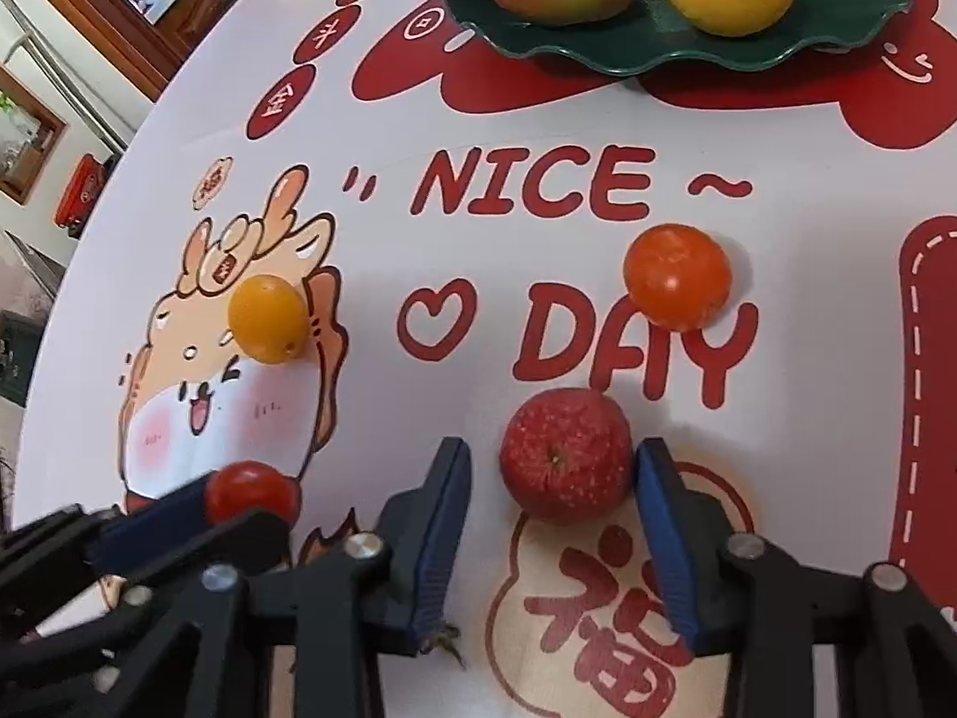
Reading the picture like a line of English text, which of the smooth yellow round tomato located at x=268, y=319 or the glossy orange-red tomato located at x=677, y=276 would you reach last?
the glossy orange-red tomato

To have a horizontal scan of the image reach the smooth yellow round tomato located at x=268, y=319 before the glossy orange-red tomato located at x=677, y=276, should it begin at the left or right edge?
left

